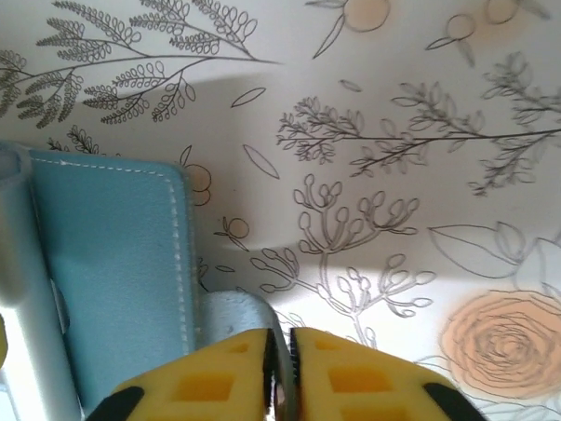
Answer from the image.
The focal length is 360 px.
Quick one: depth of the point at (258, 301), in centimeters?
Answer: 12.0
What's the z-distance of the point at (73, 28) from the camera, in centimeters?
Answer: 10.7
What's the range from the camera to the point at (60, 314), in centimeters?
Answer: 11.9
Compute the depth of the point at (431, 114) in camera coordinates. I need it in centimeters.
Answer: 9.3
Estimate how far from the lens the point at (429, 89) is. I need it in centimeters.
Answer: 9.2
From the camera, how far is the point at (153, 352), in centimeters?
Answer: 10.9
